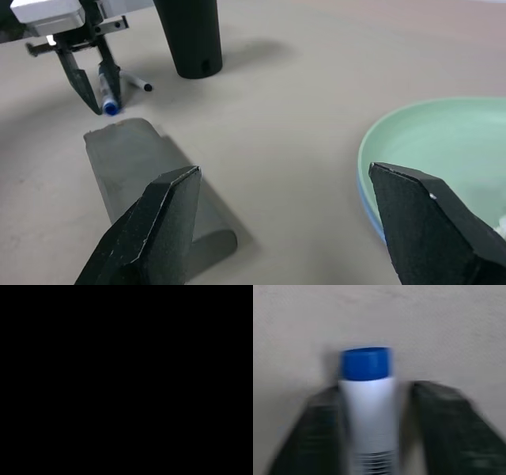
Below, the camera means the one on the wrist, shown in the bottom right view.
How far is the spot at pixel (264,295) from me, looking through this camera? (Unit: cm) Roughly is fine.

Depth: 10 centimeters.

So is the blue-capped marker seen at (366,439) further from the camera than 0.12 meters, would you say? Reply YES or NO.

NO

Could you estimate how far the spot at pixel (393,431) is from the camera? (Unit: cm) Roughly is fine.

Approximately 10 centimeters.

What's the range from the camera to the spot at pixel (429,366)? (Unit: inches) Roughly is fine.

Maybe 4 inches.

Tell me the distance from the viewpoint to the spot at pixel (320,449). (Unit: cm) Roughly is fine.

The spot at pixel (320,449) sits about 7 centimeters away.

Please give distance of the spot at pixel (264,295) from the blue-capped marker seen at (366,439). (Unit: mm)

48 millimeters

